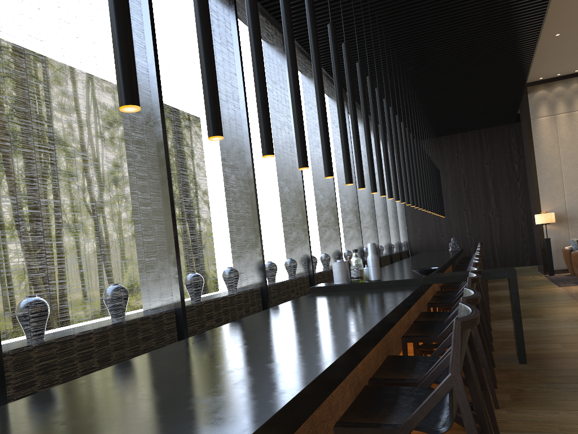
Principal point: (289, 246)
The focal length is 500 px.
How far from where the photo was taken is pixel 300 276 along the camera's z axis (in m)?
6.22

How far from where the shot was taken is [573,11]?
24.3ft

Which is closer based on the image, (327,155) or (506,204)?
(327,155)

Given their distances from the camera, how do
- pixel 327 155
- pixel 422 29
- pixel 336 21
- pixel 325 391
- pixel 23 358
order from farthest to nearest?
pixel 422 29
pixel 336 21
pixel 327 155
pixel 23 358
pixel 325 391

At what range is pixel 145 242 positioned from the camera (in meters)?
3.72

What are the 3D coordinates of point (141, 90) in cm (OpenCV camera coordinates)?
(-105, -111, 356)

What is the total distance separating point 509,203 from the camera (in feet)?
45.3

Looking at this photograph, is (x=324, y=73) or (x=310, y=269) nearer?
(x=310, y=269)

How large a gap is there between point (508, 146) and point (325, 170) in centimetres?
1213

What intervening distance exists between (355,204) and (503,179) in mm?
6684

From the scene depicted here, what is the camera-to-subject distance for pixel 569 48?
29.5 feet

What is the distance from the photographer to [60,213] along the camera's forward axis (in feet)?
9.02

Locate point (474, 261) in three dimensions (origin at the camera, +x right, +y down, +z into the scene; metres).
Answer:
(1.85, 0.15, 4.97)

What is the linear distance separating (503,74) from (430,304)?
6418 millimetres

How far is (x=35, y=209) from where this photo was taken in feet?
60.0

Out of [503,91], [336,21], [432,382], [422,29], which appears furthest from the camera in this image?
[503,91]

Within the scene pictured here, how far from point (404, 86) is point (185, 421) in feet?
29.7

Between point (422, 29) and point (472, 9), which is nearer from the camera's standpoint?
point (472, 9)

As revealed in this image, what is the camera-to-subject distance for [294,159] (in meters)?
6.45

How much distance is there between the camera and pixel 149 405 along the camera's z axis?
149 cm

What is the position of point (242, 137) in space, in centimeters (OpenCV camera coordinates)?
(-47, -110, 503)

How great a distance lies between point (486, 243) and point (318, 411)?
502 inches

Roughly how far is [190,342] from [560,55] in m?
9.59
